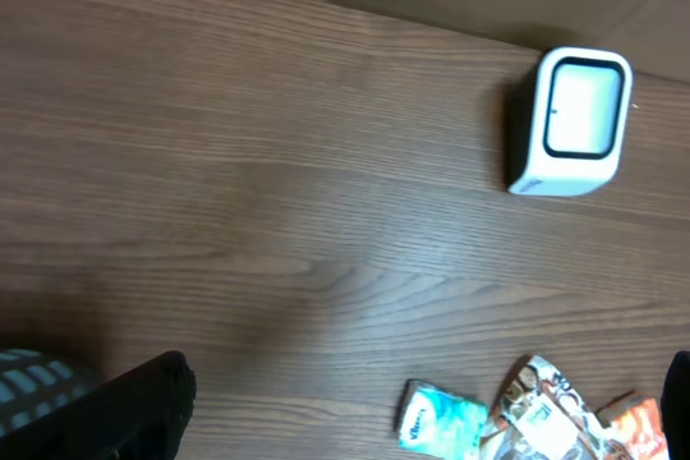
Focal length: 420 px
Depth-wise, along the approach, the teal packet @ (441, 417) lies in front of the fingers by 18.4 centimeters.
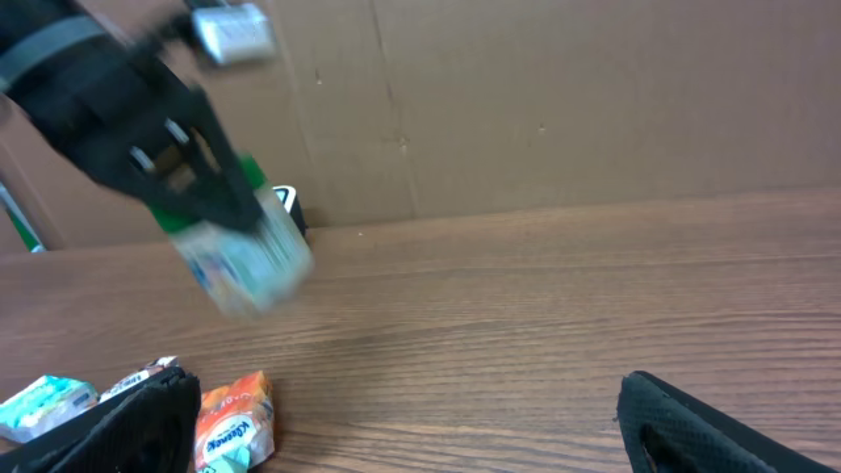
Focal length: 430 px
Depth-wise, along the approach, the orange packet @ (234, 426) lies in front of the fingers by 14.4 centimeters.
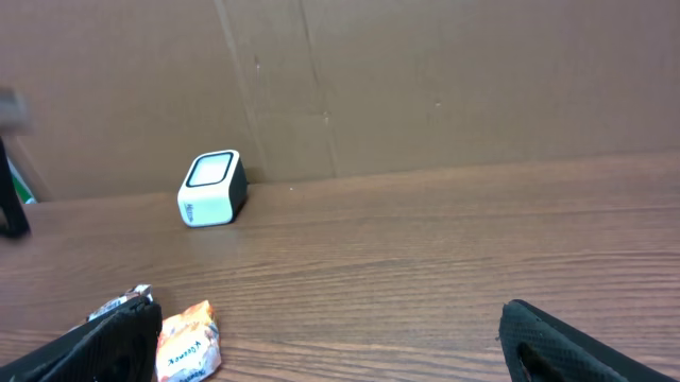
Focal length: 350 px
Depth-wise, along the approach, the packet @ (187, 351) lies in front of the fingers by 13.8 centimeters.
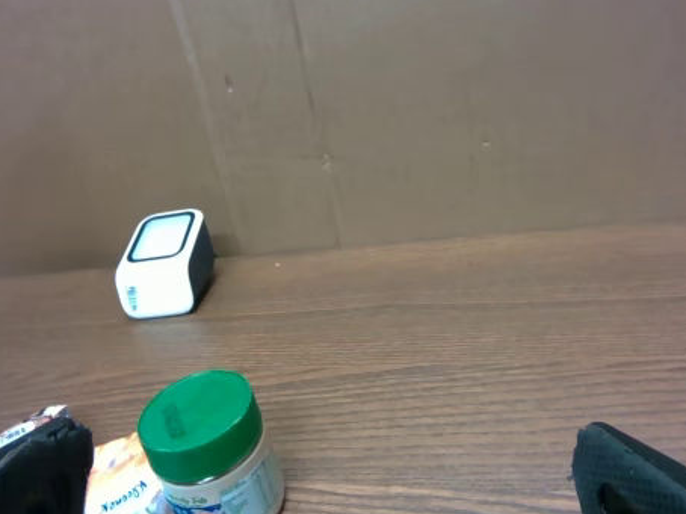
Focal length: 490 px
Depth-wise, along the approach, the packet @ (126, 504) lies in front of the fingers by 13.4 centimeters.
